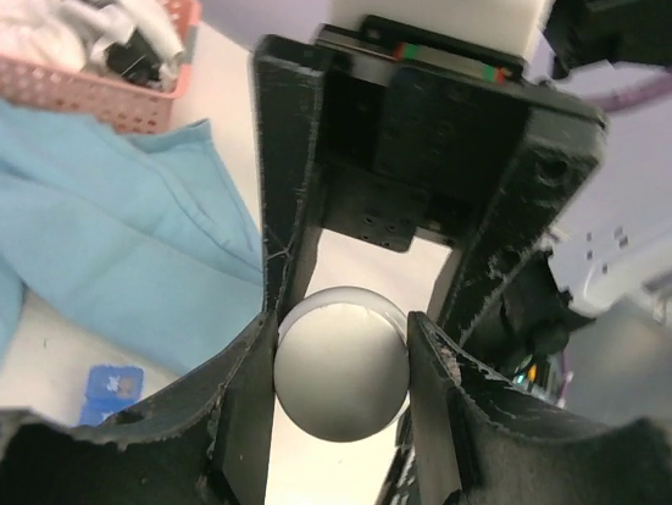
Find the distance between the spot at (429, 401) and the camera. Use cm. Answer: About 10.4 cm.
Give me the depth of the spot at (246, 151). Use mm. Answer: About 599 mm.
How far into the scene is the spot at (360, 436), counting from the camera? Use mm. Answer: About 129 mm.
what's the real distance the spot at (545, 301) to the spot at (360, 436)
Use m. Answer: About 0.352 m.
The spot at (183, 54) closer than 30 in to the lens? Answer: Yes.
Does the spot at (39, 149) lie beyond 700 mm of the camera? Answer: No.
